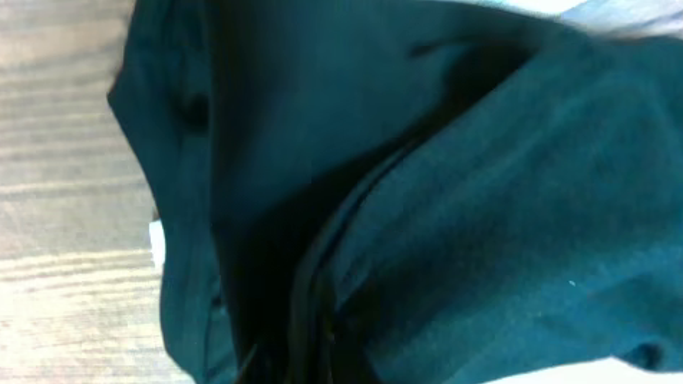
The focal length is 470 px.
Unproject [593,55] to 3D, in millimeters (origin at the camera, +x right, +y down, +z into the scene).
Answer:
(115, -63, 217)

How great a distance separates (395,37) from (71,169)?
0.176 m

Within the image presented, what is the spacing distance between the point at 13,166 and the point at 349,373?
238 millimetres

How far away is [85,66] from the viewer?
0.210m

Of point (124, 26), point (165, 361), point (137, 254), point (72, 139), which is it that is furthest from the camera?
point (165, 361)

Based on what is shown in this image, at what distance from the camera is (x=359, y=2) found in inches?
8.07

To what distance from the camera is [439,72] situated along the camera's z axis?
0.214 metres

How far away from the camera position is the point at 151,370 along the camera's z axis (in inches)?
11.60

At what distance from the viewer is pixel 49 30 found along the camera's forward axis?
7.94 inches

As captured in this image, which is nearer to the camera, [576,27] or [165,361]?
[576,27]

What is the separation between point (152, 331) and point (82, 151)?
0.393ft

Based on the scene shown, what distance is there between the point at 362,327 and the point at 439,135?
9.1 centimetres

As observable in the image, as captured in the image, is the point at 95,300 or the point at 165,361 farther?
the point at 165,361

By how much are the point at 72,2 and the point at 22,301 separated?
17.9cm

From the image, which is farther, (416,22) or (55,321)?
(55,321)

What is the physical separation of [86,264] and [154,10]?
0.149 meters

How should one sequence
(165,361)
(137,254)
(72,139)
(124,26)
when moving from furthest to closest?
(165,361) → (137,254) → (72,139) → (124,26)

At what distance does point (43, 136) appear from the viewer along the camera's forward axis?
0.732 ft

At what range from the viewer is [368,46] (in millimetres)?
209

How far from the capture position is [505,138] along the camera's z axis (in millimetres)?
215

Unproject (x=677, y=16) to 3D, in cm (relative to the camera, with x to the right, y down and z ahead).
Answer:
(15.5, -8.2, 22.0)

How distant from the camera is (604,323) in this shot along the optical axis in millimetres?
270

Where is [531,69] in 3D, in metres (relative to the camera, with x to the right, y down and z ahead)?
(0.085, -0.055, 0.212)
